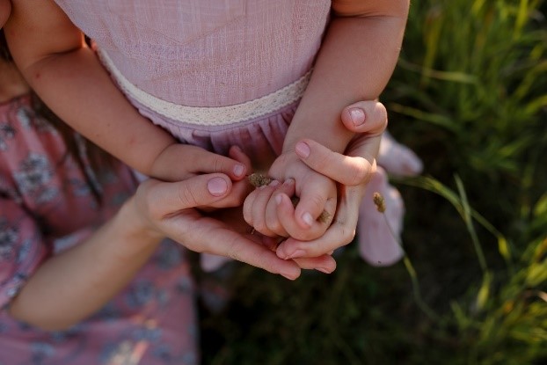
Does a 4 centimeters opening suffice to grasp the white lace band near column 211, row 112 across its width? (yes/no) yes
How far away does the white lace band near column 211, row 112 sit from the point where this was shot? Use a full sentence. Relative to the camera, the white lace band near column 211, row 112 sits at a depth of 79.4 centimeters.
